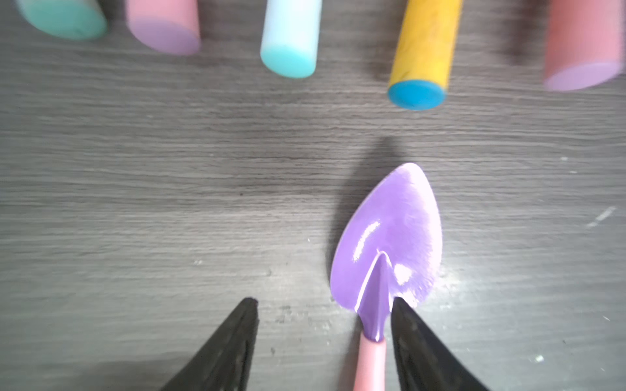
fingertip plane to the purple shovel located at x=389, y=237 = 4 cm
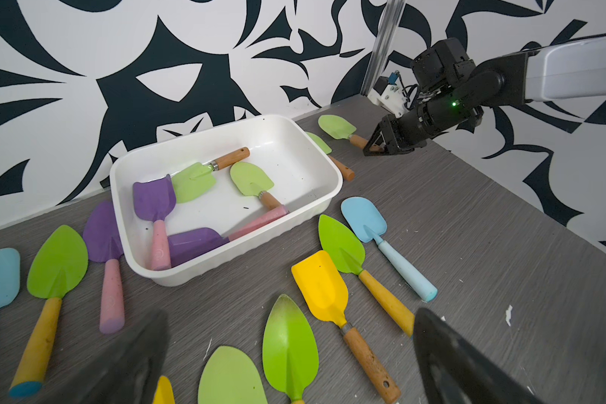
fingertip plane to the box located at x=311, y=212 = 30 cm
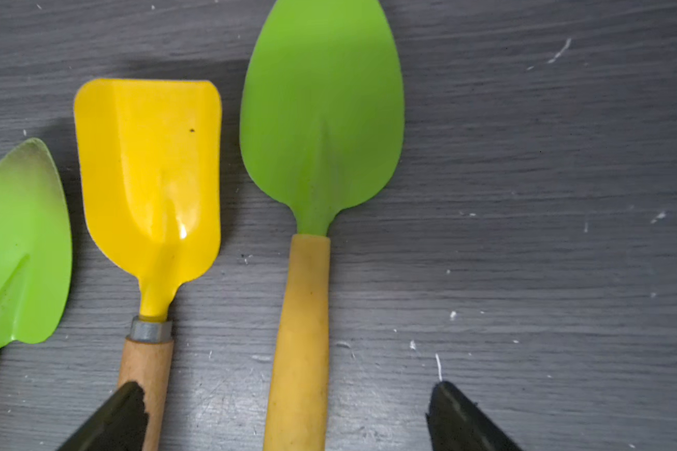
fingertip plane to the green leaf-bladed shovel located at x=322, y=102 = 9 cm
